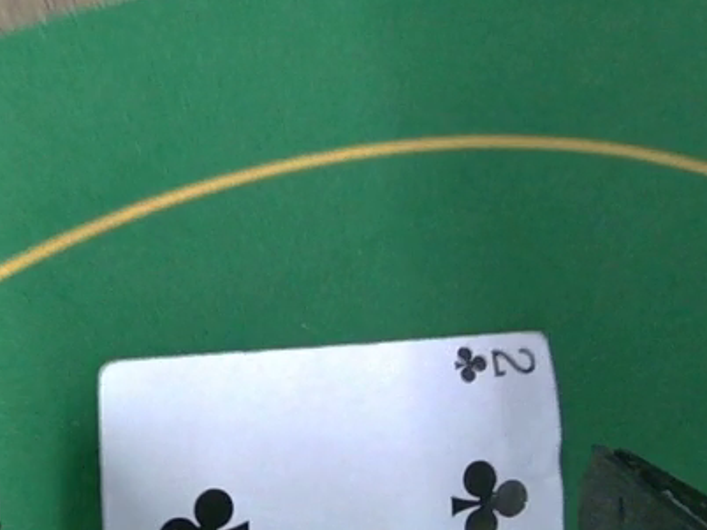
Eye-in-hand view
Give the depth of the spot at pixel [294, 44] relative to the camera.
12.4 cm
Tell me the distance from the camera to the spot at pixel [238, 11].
12.1 cm
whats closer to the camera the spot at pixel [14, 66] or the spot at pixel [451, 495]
The spot at pixel [14, 66]
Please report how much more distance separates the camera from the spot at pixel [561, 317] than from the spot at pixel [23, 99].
3.1 cm
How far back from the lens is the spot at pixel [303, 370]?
12.5 cm
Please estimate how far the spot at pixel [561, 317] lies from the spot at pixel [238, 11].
8.6 cm
